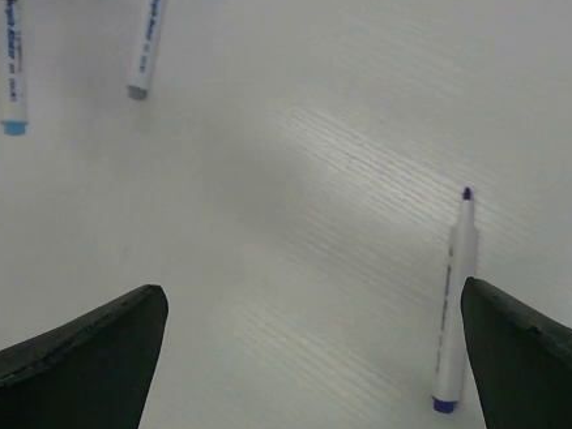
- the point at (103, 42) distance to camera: 38.3 cm
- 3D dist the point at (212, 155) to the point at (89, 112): 11.2 cm
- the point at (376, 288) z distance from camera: 27.0 cm
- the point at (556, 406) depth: 8.3 cm
